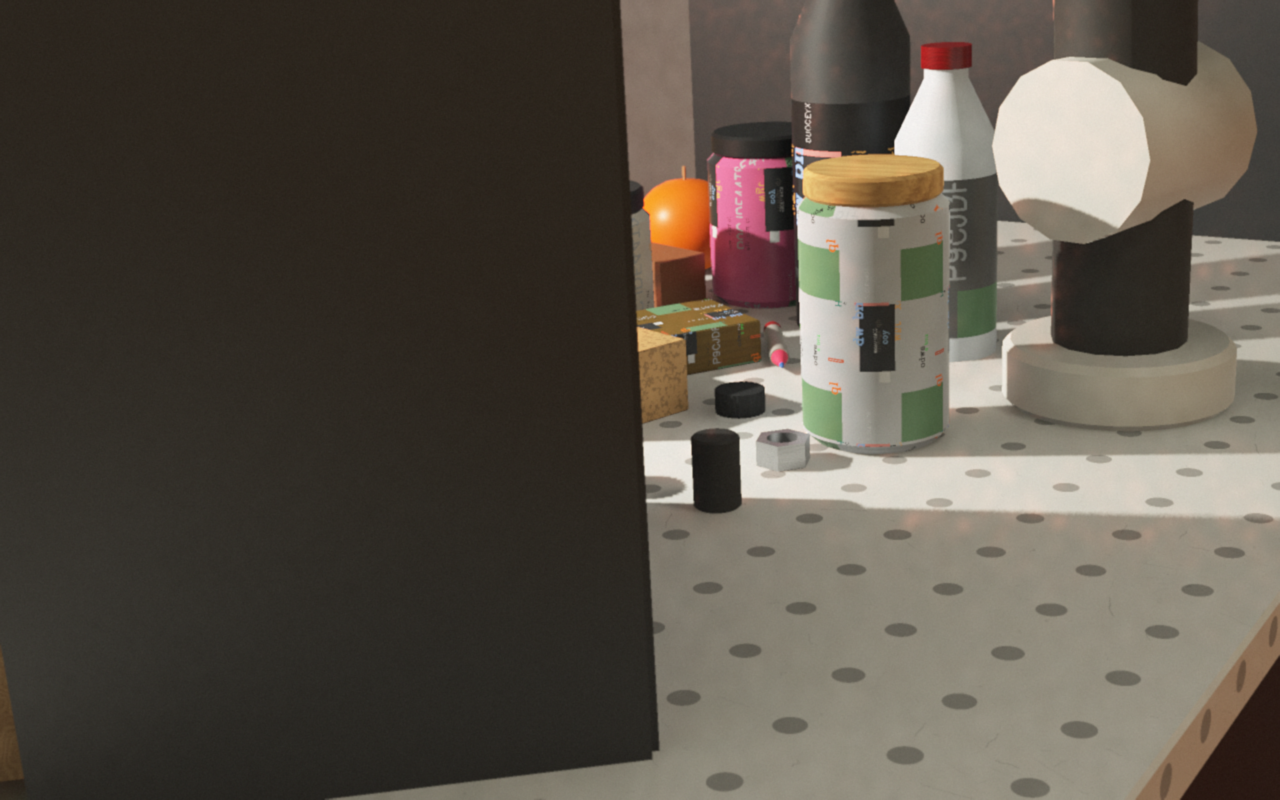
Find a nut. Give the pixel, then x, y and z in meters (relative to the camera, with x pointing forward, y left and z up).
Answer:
[783,450], at (0.889, -0.073, -0.026)

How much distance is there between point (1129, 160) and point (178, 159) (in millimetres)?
521

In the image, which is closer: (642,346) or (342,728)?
(342,728)

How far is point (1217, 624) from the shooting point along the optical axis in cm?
69.6

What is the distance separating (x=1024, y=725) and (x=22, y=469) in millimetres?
354

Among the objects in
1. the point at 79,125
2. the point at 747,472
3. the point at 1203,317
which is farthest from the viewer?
the point at 1203,317

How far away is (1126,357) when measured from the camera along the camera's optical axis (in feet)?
3.060

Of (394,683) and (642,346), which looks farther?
(642,346)

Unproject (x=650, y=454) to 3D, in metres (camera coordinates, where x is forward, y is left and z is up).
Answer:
(0.928, -0.006, -0.029)

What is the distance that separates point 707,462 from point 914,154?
298 millimetres

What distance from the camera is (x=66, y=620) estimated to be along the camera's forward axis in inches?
22.35

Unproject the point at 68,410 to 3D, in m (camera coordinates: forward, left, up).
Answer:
(0.548, 0.179, -0.003)

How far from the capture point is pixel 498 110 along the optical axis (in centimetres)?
54.2

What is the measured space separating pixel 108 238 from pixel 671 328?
0.563 meters

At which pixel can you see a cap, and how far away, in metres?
[740, 399], 0.975 metres

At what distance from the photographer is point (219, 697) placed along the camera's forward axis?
58.4 centimetres

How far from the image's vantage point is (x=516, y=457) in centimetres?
57.5

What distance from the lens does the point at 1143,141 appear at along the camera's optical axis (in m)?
0.870

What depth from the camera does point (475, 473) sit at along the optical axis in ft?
1.886
